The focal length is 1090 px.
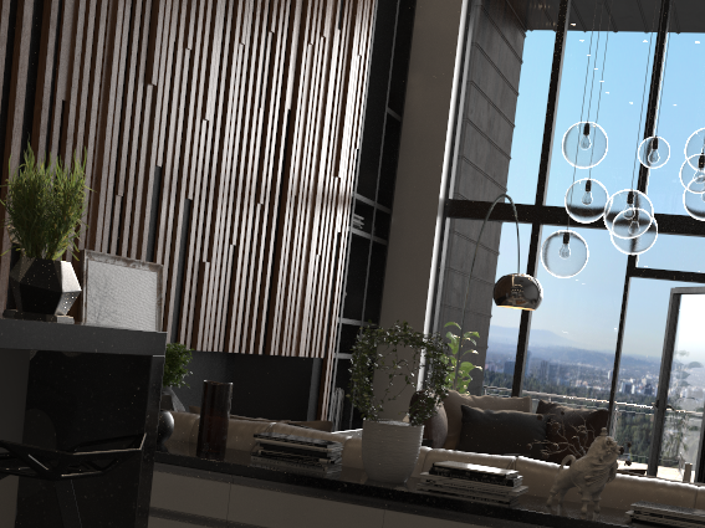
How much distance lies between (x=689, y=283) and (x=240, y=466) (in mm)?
23729

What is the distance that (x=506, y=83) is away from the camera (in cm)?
996

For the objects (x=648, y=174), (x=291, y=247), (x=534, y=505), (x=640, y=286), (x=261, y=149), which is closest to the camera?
(x=534, y=505)

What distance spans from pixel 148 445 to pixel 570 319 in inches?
301

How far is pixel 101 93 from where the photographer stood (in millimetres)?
5348

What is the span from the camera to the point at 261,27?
6.86 meters

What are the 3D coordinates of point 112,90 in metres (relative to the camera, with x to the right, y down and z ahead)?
(-1.14, -0.82, 5.40)

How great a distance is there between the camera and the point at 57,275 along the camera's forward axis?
2154 millimetres

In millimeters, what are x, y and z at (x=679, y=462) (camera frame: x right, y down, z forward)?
(2876, 1738, 9360)

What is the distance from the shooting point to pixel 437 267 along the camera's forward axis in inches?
389

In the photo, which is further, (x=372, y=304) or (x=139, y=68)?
(x=372, y=304)

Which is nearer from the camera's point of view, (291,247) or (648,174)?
(291,247)

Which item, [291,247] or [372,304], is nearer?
[291,247]

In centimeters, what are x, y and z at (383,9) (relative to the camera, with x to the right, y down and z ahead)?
(27, -213, 962)

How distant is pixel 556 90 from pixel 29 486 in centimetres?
802

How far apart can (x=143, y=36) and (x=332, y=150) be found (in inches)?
103

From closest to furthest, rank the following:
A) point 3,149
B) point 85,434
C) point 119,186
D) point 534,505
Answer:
point 85,434, point 534,505, point 3,149, point 119,186

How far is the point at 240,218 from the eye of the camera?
6.78m

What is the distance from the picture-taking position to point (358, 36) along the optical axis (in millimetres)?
8338

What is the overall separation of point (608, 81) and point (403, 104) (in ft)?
5.87

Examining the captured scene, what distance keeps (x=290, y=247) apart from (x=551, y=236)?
2490mm

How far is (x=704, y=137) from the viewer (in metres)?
5.52

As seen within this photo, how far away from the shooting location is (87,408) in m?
2.28
